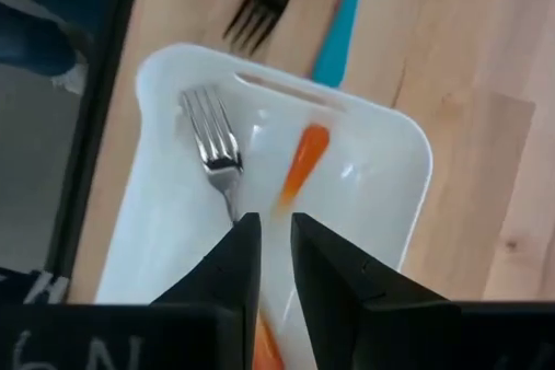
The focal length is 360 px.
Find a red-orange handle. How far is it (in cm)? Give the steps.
Position in the image: (300, 161)
Edges: (292, 202), (320, 124)
Size in pixels = √((320 − 292)² + (202 − 124)²) = 83 px
Physical size ≈ 5.4 cm
Depth = focal length × physical size ÷ size in pixels = 360 × 5.4 ÷ 83 = 23.4 cm
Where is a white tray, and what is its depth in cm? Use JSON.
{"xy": [383, 184], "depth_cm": 23.7}
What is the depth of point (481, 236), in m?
0.235
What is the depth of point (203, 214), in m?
0.237
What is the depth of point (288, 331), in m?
0.238
